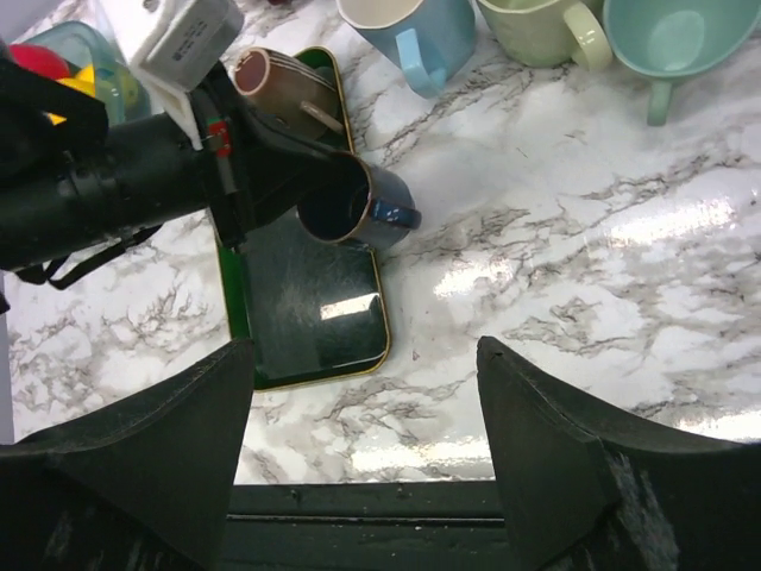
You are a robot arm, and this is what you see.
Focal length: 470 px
### Which vertical line of a 3x3 composition grid lies farther from the teal cup @ (672,36): right or left?
(A) left
(B) right
(A) left

### Which direction, left or right, should a viewer glance to move from the brown cup @ (268,74) over to the teal cup @ (672,36) in this picture?
(A) left
(B) right
(B) right

### Turning the photo 90 degrees so its left edge becomes the bottom, would the brown cup @ (268,74) be above or below the gripper?
(A) below
(B) above
(A) below

### If you read the photo like a line of English text, does the white box @ (178,36) come before or after the middle?
(A) after
(B) before
(B) before

